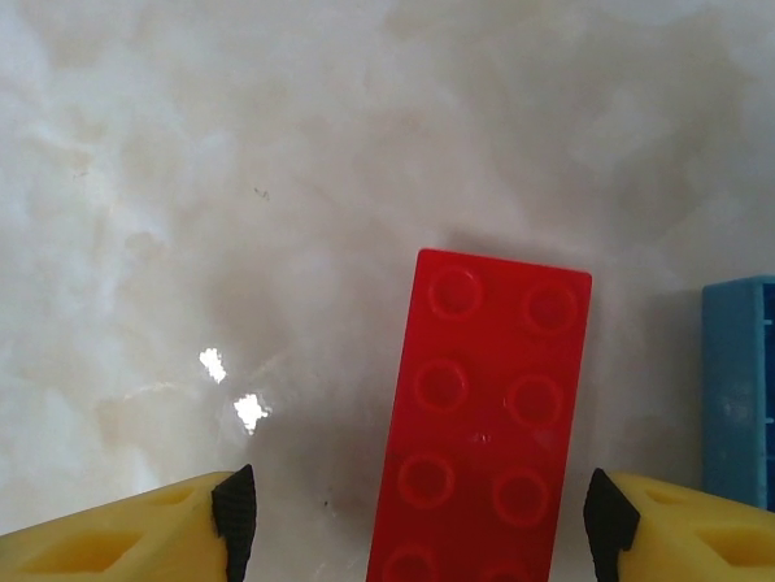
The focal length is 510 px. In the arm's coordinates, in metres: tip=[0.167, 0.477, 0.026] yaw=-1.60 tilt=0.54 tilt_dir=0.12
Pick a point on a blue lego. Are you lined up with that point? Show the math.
Blue lego: pixel (773, 396)
Spot straight below the gripper: (419, 497)
Gap right in the picture ≈ 0.063 m
Gap up in the picture ≈ 0.018 m
Picture right, in the arm's axes = (cos(yaw), sin(yaw)) = (cos(-1.60), sin(-1.60)) = (-0.029, -1.000)
Picture up, in the arm's axes = (-sin(yaw), cos(yaw)) = (1.000, -0.029)
Move = gap right * picture right + gap up * picture up = 0.063 * (-0.029, -1.000) + 0.018 * (1.000, -0.029) = (0.016, -0.064) m
Goal = tip + move = (0.167, 0.477) + (0.016, -0.064) = (0.183, 0.413) m
Distance to move = sqrt(0.016^2 + (-0.064)^2) = 0.066 m
Lined up (within 0.02 m)? 0.066 >= 0.02, so no
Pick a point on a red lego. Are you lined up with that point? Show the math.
Red lego: pixel (480, 430)
Spot straight below the gripper: (419, 497)
Gap right in the picture ≈ 0.011 m
Gap up in the picture ≈ 0.013 m
Picture right, in the arm's axes = (cos(yaw), sin(yaw)) = (cos(-1.60), sin(-1.60)) = (-0.029, -1.000)
Picture up, in the arm's axes = (-sin(yaw), cos(yaw)) = (1.000, -0.029)
Move = gap right * picture right + gap up * picture up = 0.011 * (-0.029, -1.000) + 0.013 * (1.000, -0.029) = (0.013, -0.011) m
Goal = tip + move = (0.167, 0.477) + (0.013, -0.011) = (0.180, 0.466) m
Distance to move = sqrt(0.013^2 + (-0.011)^2) = 0.017 m
Lined up (within 0.02 m)? 0.017 < 0.02, so yes
